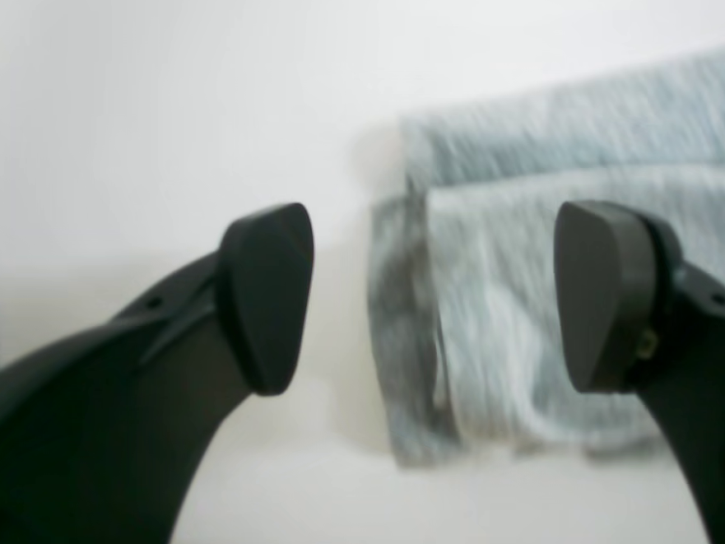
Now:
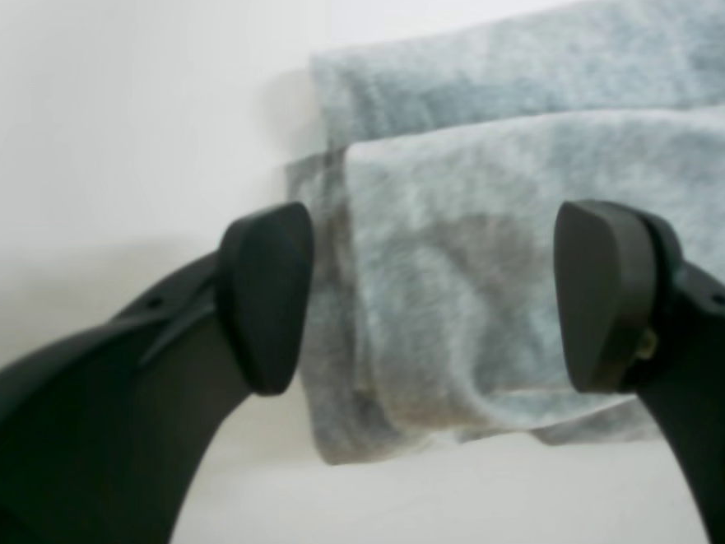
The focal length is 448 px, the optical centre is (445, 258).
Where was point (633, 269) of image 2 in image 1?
on the gripper
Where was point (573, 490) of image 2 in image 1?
[617, 509]
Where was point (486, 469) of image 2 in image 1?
[534, 485]
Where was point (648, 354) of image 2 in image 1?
on the gripper
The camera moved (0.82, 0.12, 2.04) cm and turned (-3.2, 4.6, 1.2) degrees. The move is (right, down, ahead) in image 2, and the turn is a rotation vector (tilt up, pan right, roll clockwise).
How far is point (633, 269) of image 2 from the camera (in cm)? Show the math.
Match in image 1: it moves with the camera, so can't triangulate
Estimated depth ~ 7.5 cm
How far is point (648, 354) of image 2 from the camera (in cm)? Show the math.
Match in image 1: it moves with the camera, so can't triangulate
Estimated depth ~ 8.1 cm
